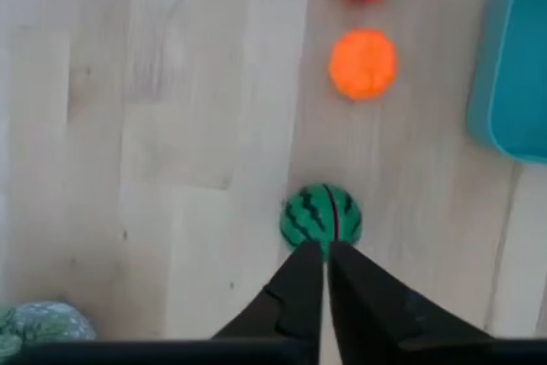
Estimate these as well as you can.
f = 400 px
Assuming camera axes x right, y down, z forward, what's the position vector of the ribbed orange toy pumpkin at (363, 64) with respect to the gripper fingertips, in centimeters? 4.3, -11.0, 18.0
